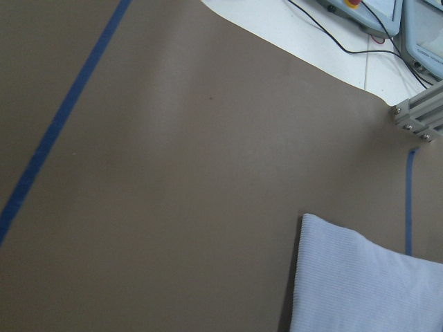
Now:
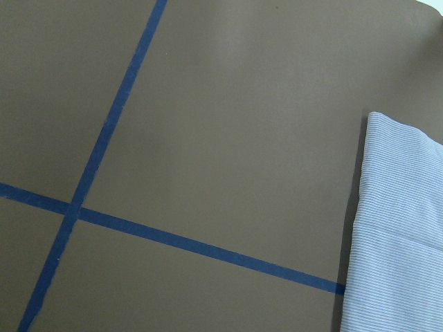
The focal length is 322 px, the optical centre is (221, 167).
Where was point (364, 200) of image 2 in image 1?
[295, 322]
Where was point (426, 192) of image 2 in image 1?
[364, 306]
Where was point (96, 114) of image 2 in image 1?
out of view
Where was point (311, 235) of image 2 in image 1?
out of view
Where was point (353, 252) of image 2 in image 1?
out of view
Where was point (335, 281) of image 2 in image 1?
out of view
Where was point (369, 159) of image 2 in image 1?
[300, 270]
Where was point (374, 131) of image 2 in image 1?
[307, 236]
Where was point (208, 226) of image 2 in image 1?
out of view
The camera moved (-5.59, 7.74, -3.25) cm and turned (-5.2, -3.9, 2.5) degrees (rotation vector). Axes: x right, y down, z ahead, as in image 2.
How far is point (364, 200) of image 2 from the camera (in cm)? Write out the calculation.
In image 1: (295, 322)
Lens distortion: small
With the camera's turn undone = (295, 322) rotated by (5.2, 3.9, -2.5) degrees = (321, 286)
Shift in y = 286 - 200 = 86 px
Pixels from centre = 286 - 167 = 119 px
Depth = (focal length * move down - pixels from centre * move ahead) / shift = (322 * 7.74 - 119 * (-3.25)) / 86 = (2492.28 - (-386.75)) / 86 = 2879.03 / 86 = 33.5 cm
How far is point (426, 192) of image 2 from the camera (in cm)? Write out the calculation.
In image 1: (364, 306)
Lens distortion: small
With the camera's turn undone = (364, 306) rotated by (5.2, 3.9, -2.5) degrees = (391, 270)
Shift in y = 270 - 192 = 78 px
Pixels from centre = 270 - 167 = 103 px
Depth = (focal length * move down - pixels from centre * move ahead) / shift = (322 * 7.74 - 103 * (-3.25)) / 78 = (2492.28 - (-334.75)) / 78 = 2827.03 / 78 = 36.2 cm
